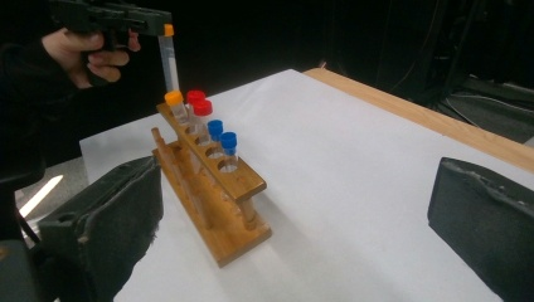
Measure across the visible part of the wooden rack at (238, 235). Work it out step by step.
True size ≈ 17.3 cm
Opposite edges: (184, 126), (255, 246)
Apparent size = sqrt((255 - 184)^2 + (246 - 126)^2) = 139 px
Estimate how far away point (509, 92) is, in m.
1.747
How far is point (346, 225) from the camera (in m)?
0.319
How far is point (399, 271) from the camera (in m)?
0.270
